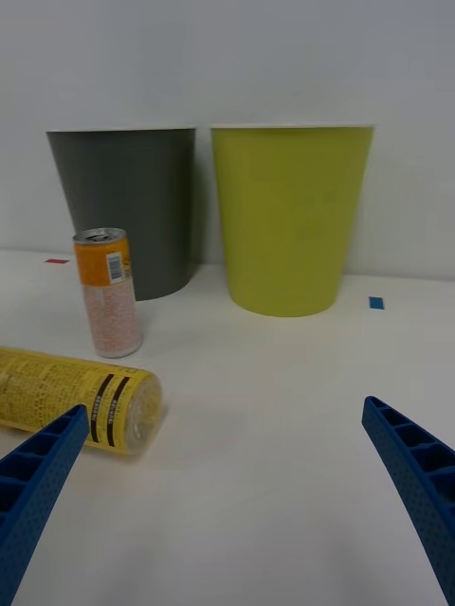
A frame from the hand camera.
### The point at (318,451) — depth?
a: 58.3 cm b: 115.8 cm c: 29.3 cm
c

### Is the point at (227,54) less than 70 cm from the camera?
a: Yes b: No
a

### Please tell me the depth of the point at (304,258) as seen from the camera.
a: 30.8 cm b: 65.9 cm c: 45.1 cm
c

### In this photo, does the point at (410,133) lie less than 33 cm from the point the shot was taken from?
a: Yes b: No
b

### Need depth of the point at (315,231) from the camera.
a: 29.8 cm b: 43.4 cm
b

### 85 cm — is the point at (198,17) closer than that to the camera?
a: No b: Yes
b

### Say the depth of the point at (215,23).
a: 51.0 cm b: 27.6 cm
a

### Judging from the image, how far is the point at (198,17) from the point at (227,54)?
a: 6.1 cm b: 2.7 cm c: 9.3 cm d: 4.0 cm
a

